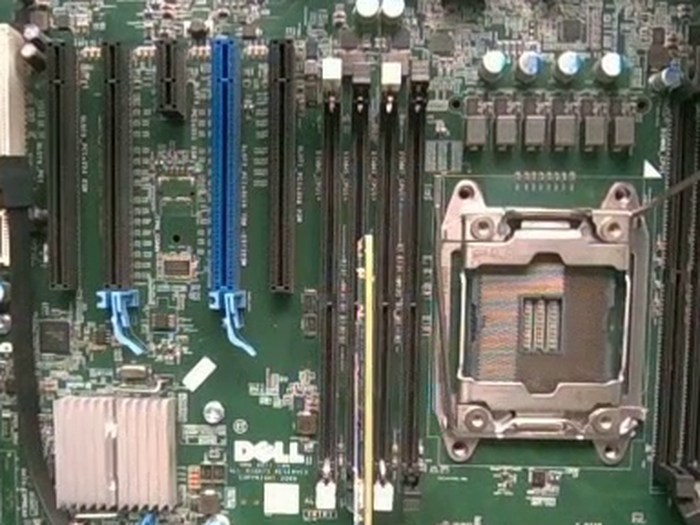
The distance between the camera and point (558, 294) comes out to 266 mm.
The camera depth at point (261, 502) is 266 mm.
The distance between the lens and point (547, 391) is 265 mm.
